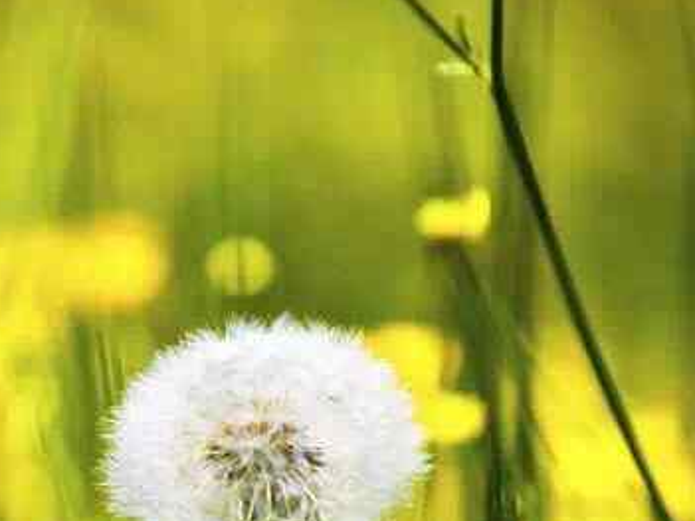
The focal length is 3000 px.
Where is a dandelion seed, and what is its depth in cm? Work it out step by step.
Position in the image: (264, 448)
Edges: (105, 468), (418, 428)
Apparent size = sqrt((418 - 105)^2 + (468 - 428)^2) = 316 px
True size: about 4.7 cm
Depth = focal length * true size / apparent size = 3000 * 4.7 / 316 = 44.6 cm
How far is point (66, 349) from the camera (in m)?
0.459
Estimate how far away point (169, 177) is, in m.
0.462
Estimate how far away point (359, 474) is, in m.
0.445
